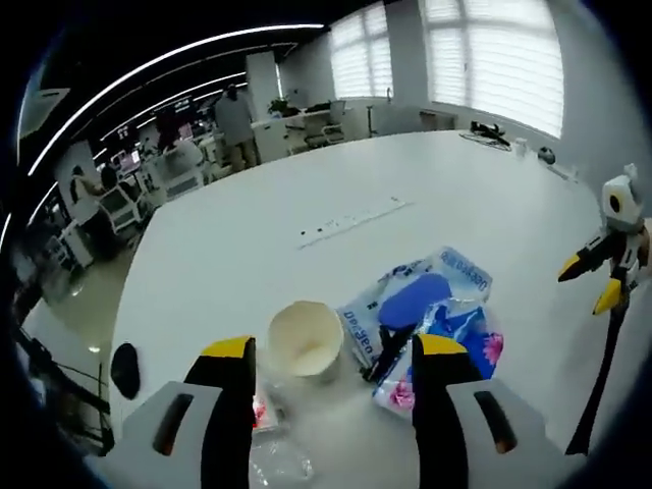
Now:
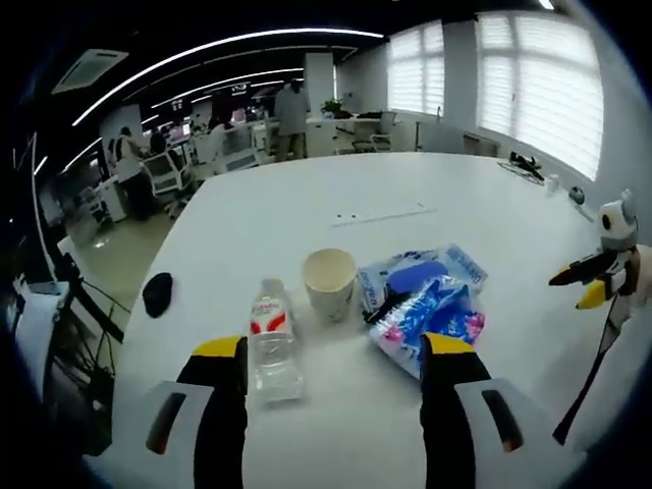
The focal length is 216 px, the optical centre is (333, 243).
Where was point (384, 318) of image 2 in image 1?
[388, 375]
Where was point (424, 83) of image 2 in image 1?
[370, 66]
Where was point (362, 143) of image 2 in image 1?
[313, 137]
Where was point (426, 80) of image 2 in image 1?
[372, 63]
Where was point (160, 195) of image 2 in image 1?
[121, 231]
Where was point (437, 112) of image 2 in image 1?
[387, 93]
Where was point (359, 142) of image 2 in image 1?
[310, 137]
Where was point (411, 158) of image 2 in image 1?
[368, 146]
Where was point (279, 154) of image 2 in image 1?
[233, 163]
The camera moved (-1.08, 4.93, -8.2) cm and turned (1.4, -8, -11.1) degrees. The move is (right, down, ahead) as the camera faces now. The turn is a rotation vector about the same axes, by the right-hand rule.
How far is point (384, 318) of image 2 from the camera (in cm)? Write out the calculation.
Match in image 1: (388, 375)
Lens distortion: too large to triangulate
Depth ≈ 25.1 cm
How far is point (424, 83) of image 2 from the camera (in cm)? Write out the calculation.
Match in image 1: (370, 66)
Lens distortion: too large to triangulate
Depth ≈ 266.4 cm
